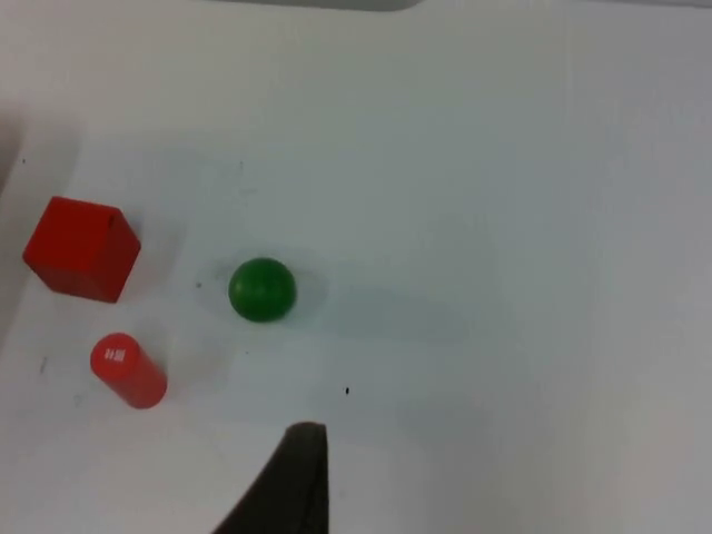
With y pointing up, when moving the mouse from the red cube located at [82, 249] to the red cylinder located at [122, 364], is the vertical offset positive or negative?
Negative

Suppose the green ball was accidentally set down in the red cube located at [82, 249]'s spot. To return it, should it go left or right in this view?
Right

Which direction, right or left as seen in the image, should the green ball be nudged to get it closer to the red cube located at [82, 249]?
Left

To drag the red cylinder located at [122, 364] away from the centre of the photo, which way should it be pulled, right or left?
Left

